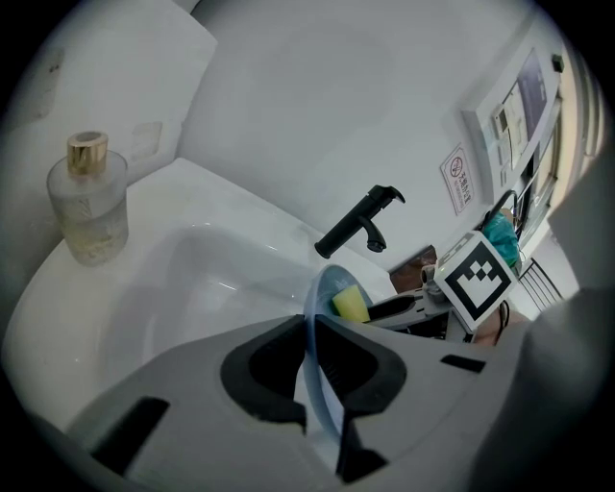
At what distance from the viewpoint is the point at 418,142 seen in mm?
258

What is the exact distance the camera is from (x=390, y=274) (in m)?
0.539

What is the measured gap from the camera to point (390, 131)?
24.5 cm

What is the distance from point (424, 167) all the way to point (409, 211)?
0.135m

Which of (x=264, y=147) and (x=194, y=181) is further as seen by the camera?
(x=264, y=147)

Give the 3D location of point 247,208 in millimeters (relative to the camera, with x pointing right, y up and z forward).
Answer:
(-110, 68, 250)

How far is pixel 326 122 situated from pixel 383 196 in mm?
183

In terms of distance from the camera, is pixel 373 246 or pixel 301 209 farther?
pixel 301 209

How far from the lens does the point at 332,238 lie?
29.3 centimetres

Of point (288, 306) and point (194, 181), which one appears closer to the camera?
point (194, 181)

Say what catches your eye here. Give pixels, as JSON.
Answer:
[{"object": "gold cap", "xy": [87, 155]}]

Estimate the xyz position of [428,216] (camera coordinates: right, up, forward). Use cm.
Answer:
(40.0, 9.5, 39.7)

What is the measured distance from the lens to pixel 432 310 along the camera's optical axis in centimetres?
12.6

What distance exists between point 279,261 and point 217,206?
0.457 ft

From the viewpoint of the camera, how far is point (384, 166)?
0.972 ft

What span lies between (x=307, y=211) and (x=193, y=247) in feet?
0.831

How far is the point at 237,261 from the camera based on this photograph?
0.228m

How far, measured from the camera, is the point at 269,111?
0.208 metres
